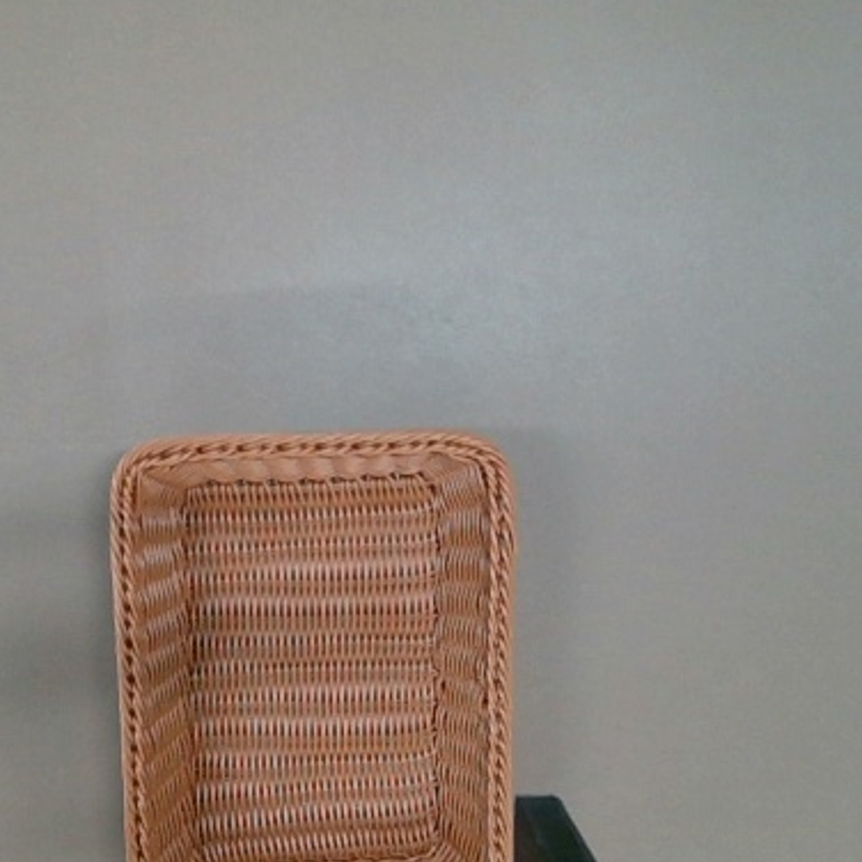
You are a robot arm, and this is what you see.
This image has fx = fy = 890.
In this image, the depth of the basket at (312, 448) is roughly 0.532 meters.
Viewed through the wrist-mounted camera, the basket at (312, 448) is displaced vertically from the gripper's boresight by 0.043 meters up.
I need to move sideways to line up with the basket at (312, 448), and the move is 0.014 meters right.
